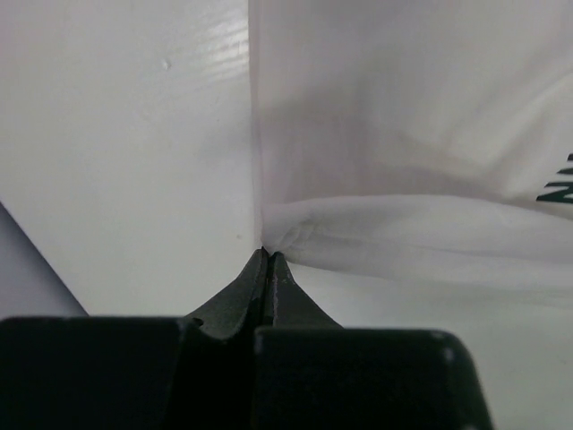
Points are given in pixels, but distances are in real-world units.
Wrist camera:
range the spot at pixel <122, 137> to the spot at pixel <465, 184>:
0.214 meters.
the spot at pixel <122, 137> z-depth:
0.216 meters.
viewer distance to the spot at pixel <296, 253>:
0.229 meters.
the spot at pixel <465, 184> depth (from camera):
0.215 meters.
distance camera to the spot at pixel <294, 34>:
0.184 meters.
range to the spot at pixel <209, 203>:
0.233 meters.
